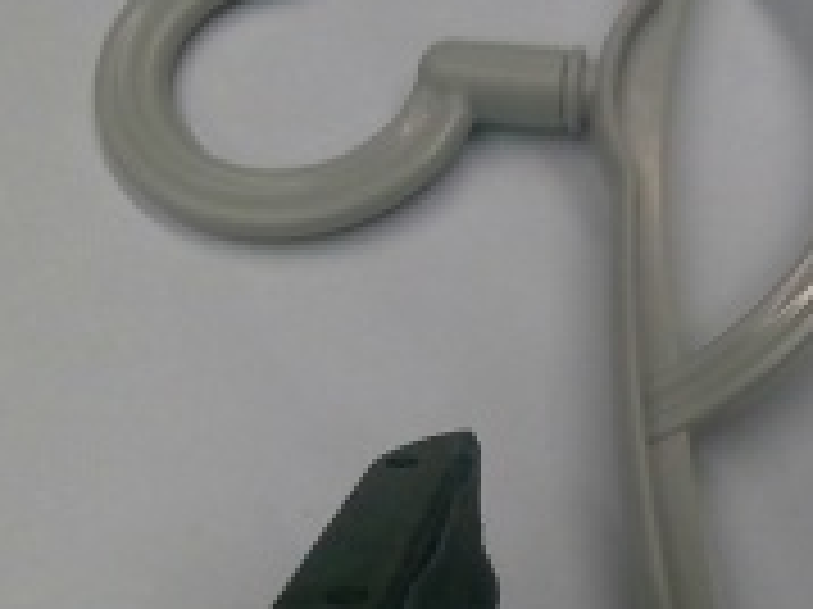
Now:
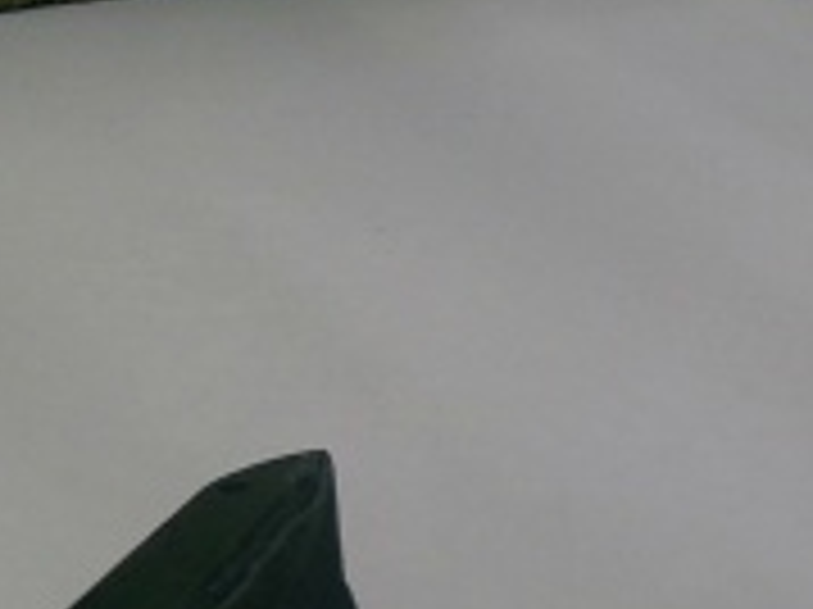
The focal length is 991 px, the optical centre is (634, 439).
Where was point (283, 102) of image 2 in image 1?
out of view
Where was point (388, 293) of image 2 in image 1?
[351, 79]
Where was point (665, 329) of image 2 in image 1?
[721, 118]
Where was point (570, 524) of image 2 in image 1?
[559, 444]
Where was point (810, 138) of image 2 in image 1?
out of view
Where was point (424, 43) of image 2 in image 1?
out of view
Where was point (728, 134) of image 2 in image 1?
out of view
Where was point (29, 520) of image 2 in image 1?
out of view
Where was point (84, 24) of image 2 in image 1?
out of view
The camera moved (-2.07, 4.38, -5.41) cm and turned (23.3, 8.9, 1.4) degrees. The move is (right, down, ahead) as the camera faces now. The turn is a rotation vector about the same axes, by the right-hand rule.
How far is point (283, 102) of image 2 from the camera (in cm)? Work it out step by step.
In image 1: out of view, so can't triangulate
Estimated depth ~ 28.2 cm
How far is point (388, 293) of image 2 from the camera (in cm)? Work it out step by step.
In image 1: (351, 79)
Lens distortion: small
With the camera's turn undone = (351, 79) rotated by (-23.3, -8.9, -1.4) degrees = (193, 498)
Disparity in y = 498 - 293 = 205 px
Pixels from centre = 498 - 439 = 59 px
Depth = (focal length * move down - pixels from centre * move ahead) / disparity = (991 * 4.38 - 59 * (-5.41)) / 205 = (4340.58 - (-319.19)) / 205 = 4659.77 / 205 = 22.7 cm
